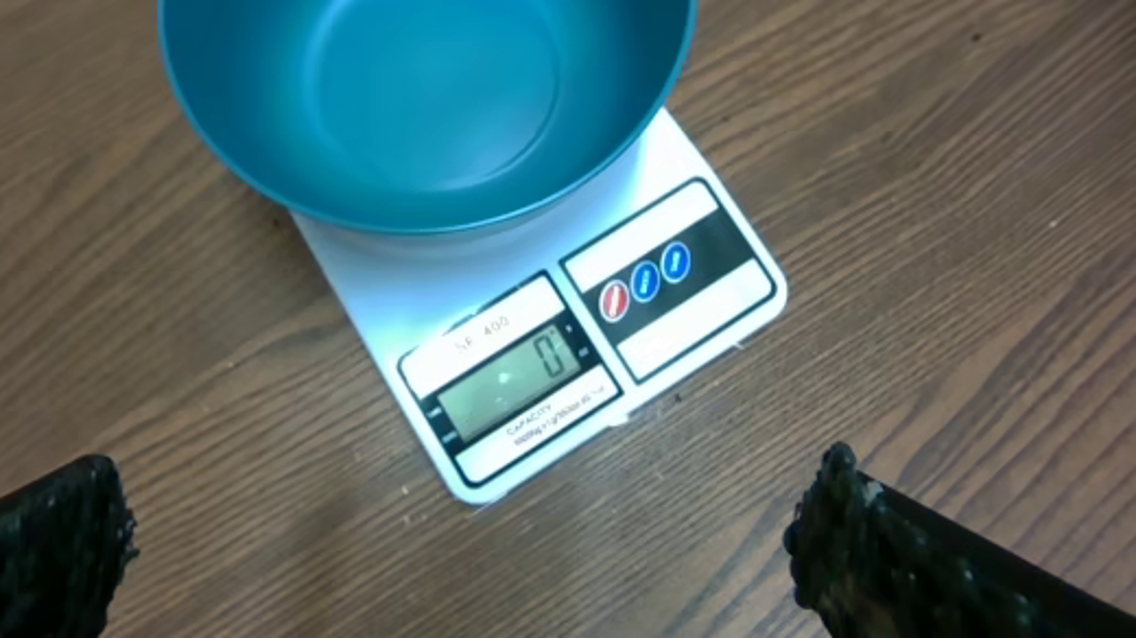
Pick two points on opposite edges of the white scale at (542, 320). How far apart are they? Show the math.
Real size ~ 15.2 cm
Edge pixels: (378, 368), (716, 175)
Size in pixels = sqrt((716 - 378)**2 + (368 - 175)**2) = 389 px
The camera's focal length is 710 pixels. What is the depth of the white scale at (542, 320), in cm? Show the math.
Depth = focal length * real size / size in pixels = 710 * 15.2 / 389 = 27.7 cm
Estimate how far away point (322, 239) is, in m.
0.280
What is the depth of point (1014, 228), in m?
0.293
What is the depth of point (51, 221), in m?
0.311
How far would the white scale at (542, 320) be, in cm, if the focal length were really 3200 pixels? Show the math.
Depth = focal length * real size / size in pixels = 3200 * 15.2 / 389 = 125.0 cm
